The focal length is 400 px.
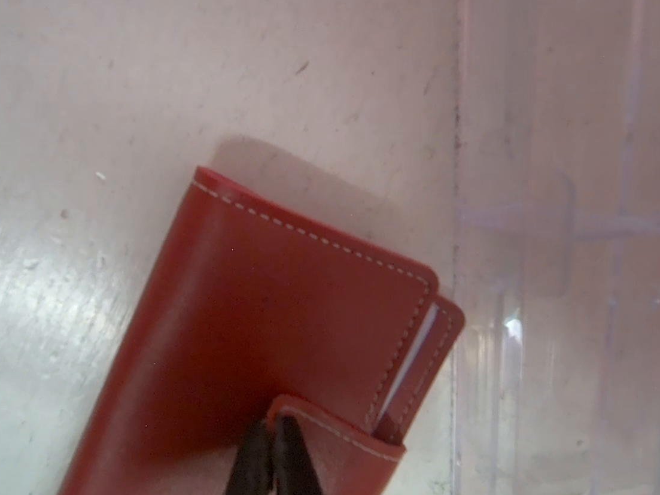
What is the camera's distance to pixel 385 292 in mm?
102

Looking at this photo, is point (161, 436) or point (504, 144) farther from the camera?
point (504, 144)

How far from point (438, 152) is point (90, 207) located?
0.091m

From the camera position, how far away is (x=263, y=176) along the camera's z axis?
0.101 meters

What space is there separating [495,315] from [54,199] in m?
0.126

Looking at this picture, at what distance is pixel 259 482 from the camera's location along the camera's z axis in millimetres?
75

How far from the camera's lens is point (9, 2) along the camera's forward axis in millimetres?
74

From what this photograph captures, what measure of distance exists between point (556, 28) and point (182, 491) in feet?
0.486

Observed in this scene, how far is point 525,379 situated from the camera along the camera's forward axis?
141mm

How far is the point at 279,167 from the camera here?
3.99 inches

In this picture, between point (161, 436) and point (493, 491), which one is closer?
point (161, 436)

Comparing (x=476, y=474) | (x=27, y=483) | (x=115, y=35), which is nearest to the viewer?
(x=115, y=35)

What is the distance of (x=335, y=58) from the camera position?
9.8 centimetres

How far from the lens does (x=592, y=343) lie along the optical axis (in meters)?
0.144

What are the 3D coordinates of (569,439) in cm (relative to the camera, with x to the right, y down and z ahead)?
(7.7, 5.8, 15.3)

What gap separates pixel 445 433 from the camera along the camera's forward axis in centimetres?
13.9

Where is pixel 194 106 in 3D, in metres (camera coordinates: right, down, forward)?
(-0.033, -0.032, 0.091)

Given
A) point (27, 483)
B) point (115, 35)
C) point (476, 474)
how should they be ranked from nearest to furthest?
point (115, 35), point (27, 483), point (476, 474)

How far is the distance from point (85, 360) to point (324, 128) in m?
0.084

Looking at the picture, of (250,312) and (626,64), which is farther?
(626,64)

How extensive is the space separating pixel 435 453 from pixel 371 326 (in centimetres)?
6.1

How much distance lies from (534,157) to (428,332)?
0.180 feet

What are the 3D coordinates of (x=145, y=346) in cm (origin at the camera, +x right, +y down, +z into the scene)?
(-4.3, 2.2, 9.0)
